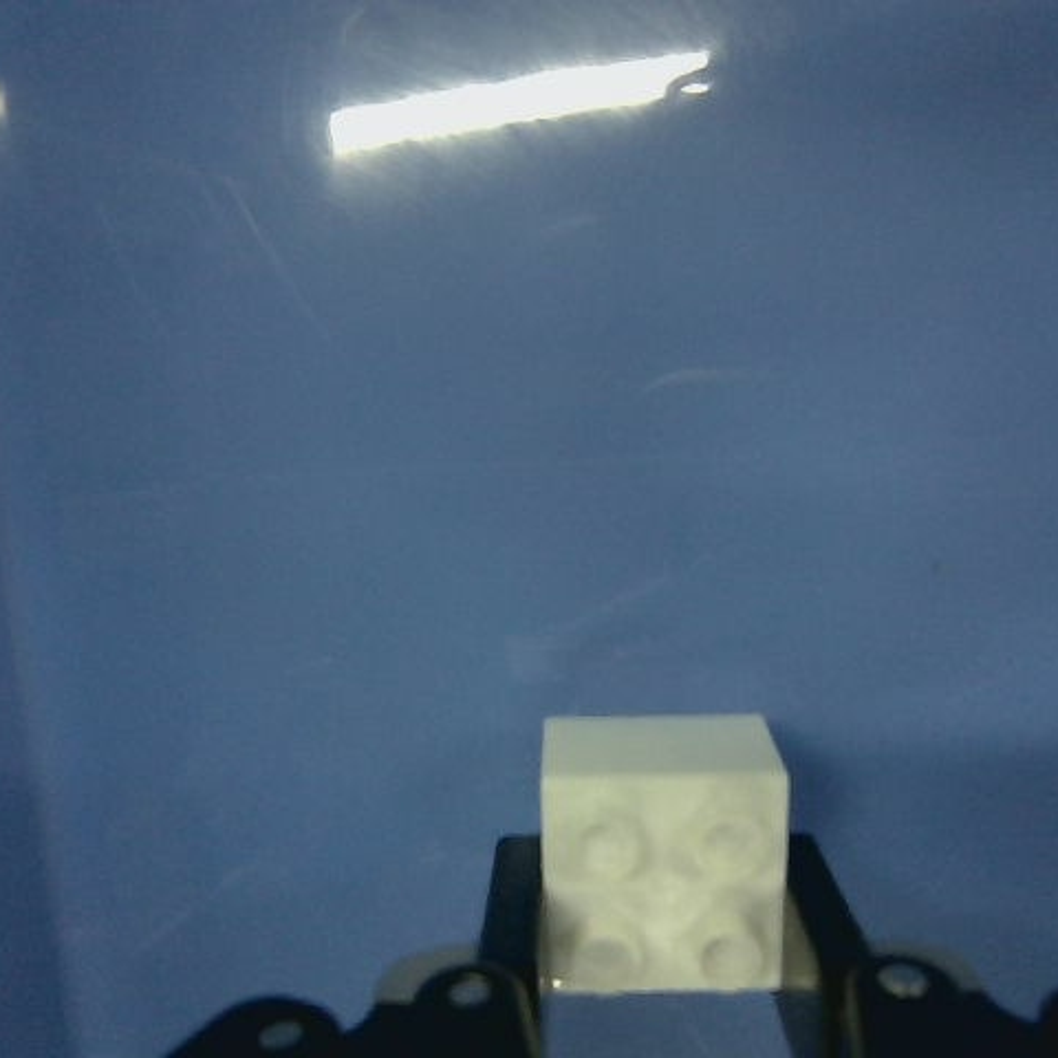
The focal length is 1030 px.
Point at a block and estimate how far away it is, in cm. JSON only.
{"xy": [666, 810], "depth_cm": 13.0}
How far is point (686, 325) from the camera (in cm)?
15.4
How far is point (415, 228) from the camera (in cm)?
15.9
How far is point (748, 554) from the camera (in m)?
0.16
